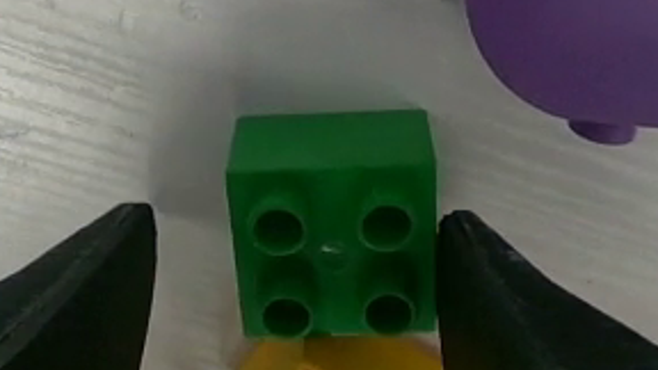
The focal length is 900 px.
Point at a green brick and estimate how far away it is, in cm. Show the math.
Pixel: (334, 190)
Endpoints: (329, 116), (337, 335)
Apparent size = √((337 − 329)² + (335 − 116)²) = 219 px
Actual size ≈ 3.4 cm
Distance = focal length × actual size ÷ apparent size = 900 × 3.4 ÷ 219 = 14.0 cm
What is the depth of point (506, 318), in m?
0.10
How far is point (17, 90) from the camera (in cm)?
14.6
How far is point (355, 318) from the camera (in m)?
0.14
